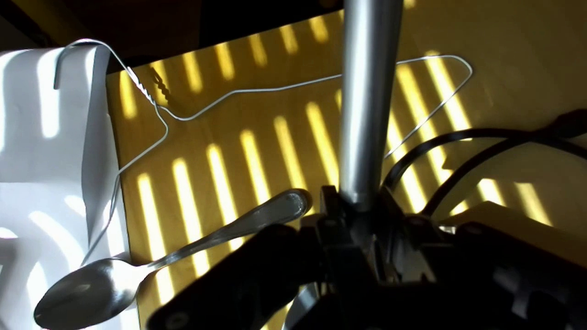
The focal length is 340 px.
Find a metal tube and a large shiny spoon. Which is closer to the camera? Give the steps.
Metal tube: at (372, 15), depth: about 11.1 cm
Large shiny spoon: at (92, 294), depth: about 23.0 cm
Comparison: 11.1 < 23.0
Closer to the camera: metal tube
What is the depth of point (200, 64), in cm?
28.1
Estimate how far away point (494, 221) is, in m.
0.26
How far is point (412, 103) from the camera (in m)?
0.28
